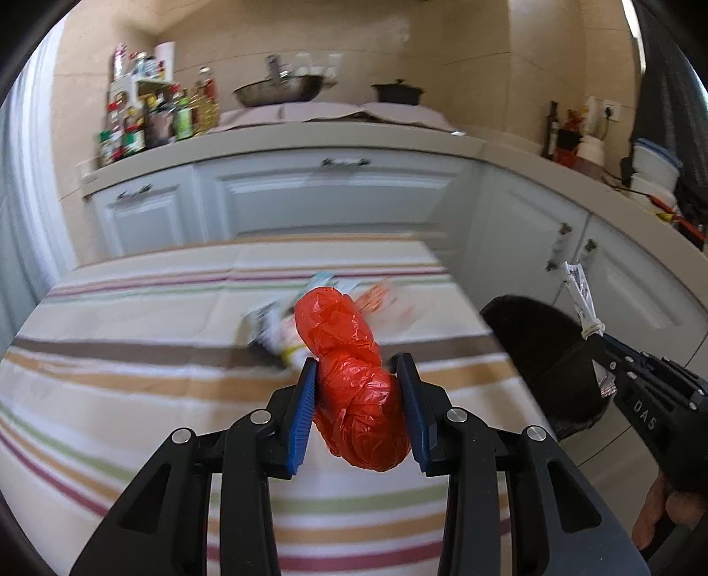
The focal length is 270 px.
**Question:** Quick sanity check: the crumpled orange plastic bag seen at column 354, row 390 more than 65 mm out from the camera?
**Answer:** yes

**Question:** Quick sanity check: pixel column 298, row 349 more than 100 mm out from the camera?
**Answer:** yes

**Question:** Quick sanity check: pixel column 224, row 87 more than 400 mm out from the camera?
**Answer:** yes

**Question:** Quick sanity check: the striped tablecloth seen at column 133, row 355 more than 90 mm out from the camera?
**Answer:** yes

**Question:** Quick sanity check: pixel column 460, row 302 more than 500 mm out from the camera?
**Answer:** no

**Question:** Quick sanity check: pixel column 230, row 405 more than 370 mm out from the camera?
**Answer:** no

